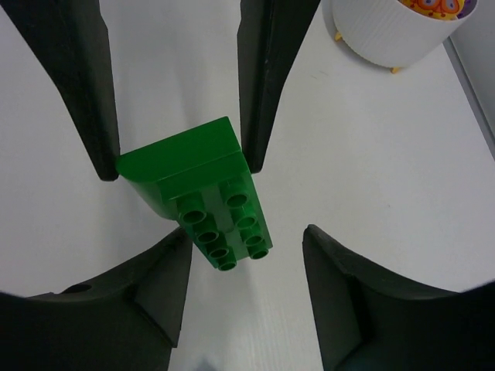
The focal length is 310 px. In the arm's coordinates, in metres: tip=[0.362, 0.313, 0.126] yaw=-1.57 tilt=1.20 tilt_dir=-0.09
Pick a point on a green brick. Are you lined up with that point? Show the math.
Green brick: at (193, 166)
Where the gripper would land if it went straight down: (247, 235)
Gap right in the image ~ -0.029 m
Gap up in the image ~ 0.016 m
Image right, in the arm's axes = (cos(yaw), sin(yaw)) = (cos(-1.57), sin(-1.57)) = (0.001, -1.000)
Image up, in the arm's axes = (-sin(yaw), cos(yaw)) = (1.000, 0.001)
Move = gap right * image right + gap up * image up = -0.029 * (0.001, -1.000) + 0.016 * (1.000, 0.001) = (0.016, 0.029) m
Target = tip + move = (0.362, 0.313) + (0.016, 0.029) = (0.378, 0.342) m
Distance to move = sqrt(0.016**2 + 0.029**2) = 0.033 m
Lined up (within 0.02 m)? 0.033 >= 0.02, so no
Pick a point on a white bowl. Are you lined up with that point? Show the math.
White bowl: at (387, 39)
Where the gripper would land if it went straight down: (247, 235)
Gap right in the image ~ 0.181 m
Gap up in the image ~ 0.247 m
Image right, in the arm's axes = (cos(yaw), sin(yaw)) = (cos(-1.57), sin(-1.57)) = (0.001, -1.000)
Image up, in the arm's axes = (-sin(yaw), cos(yaw)) = (1.000, 0.001)
Move = gap right * image right + gap up * image up = 0.181 * (0.001, -1.000) + 0.247 * (1.000, 0.001) = (0.247, -0.181) m
Target = tip + move = (0.362, 0.313) + (0.247, -0.181) = (0.609, 0.132) m
Distance to move = sqrt(0.247**2 + (-0.181)**2) = 0.306 m
Lined up (within 0.02 m)? 0.306 >= 0.02, so no
